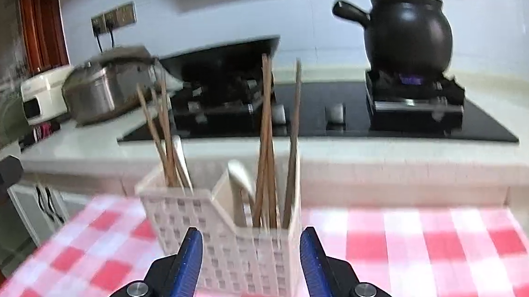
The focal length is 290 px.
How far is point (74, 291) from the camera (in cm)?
32.3
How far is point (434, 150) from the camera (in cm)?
35.2
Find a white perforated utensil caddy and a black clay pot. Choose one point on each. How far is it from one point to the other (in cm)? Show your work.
White perforated utensil caddy: at (244, 260), depth ≈ 26.6 cm
Black clay pot: at (406, 26), depth ≈ 44.7 cm
Difference across the image ≈ 47.6 cm
Depth difference = 44.7 − 26.6 = 18.1 cm
Distance = √(difference across the image² + depth difference²) = √(47.6² + 18.1²) = 50.9 cm
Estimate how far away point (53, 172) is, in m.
0.598
